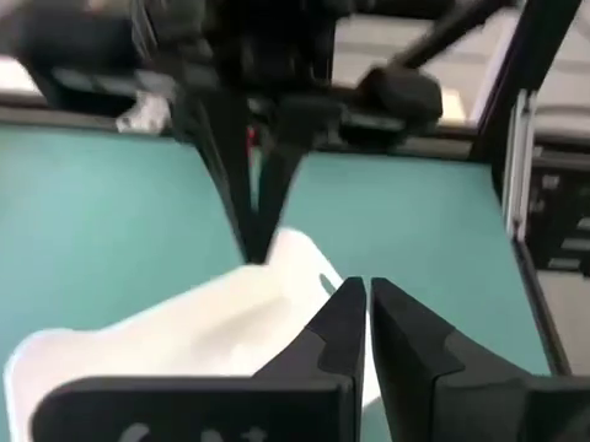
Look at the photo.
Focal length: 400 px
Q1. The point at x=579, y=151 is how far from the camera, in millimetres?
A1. 499 mm

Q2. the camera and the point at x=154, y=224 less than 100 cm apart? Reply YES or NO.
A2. YES

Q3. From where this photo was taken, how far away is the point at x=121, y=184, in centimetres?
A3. 45.2 cm

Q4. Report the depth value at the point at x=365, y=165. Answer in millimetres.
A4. 488 mm

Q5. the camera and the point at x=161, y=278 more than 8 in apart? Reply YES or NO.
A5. YES

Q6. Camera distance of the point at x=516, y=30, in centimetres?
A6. 40.3 cm

